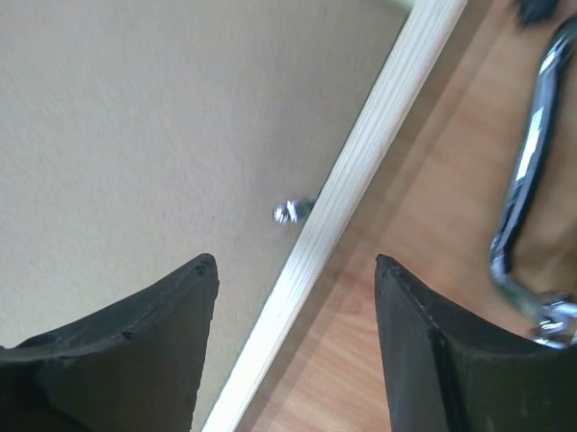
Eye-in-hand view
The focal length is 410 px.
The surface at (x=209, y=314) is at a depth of 14.1 centimeters.
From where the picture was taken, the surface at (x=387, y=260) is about 13.4 centimeters away.
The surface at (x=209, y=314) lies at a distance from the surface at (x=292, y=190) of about 7.0 centimeters.
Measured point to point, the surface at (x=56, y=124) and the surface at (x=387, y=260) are 17.7 centimeters apart.
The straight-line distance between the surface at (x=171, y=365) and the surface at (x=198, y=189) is 10.9 centimeters.
